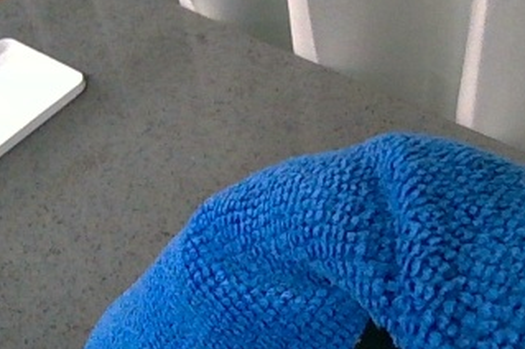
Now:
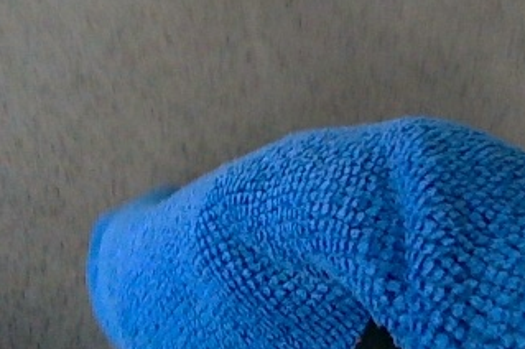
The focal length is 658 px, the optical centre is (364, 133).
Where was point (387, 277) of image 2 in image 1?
on the gripper
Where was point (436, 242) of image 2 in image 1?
on the gripper
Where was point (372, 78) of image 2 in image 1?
hidden
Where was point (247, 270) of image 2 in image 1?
moved
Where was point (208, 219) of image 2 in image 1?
moved
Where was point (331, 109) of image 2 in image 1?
hidden
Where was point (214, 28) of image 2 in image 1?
hidden
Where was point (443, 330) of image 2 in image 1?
on the gripper
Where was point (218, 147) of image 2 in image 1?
hidden
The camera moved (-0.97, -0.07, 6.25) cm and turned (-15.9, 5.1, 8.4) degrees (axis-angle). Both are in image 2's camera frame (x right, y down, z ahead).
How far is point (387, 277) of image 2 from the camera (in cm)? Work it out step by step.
Same point in image 1: it moves with the camera, so can't triangulate
Depth ≈ 8.2 cm
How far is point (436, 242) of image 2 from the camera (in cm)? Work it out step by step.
Same point in image 1: it moves with the camera, so can't triangulate
Depth ≈ 8.1 cm
